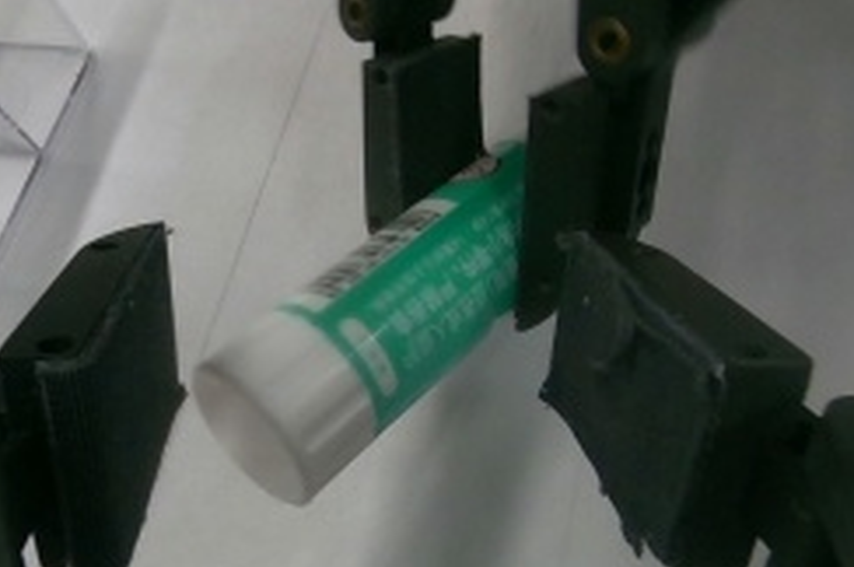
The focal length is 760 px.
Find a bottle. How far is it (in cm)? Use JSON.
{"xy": [302, 390], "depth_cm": 10.4}
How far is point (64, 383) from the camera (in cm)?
7.6
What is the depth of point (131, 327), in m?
0.089
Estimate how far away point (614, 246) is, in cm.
9.6
